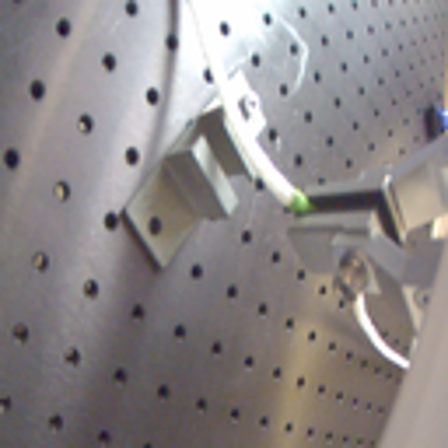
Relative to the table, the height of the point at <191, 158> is 2.5 cm.
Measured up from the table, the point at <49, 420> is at 0.0 cm.
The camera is 16.2 cm above the table.
